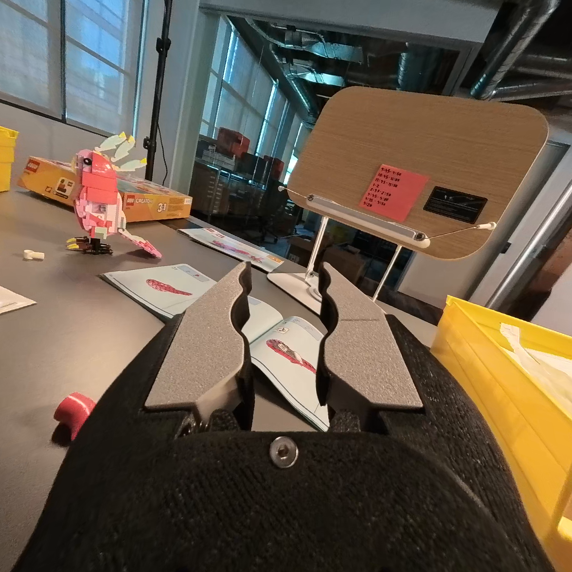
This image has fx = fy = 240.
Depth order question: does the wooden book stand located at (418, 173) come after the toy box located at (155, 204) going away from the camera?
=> no
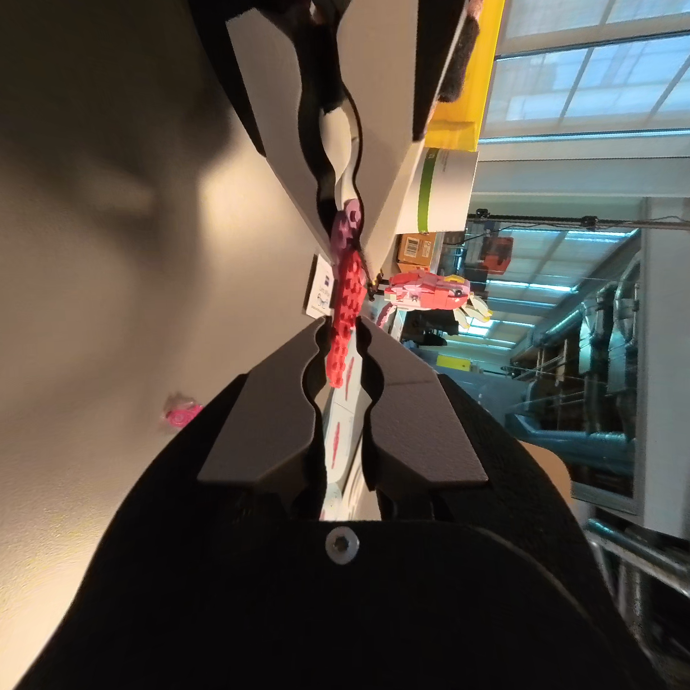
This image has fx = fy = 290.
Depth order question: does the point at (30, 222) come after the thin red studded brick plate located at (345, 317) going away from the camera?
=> no
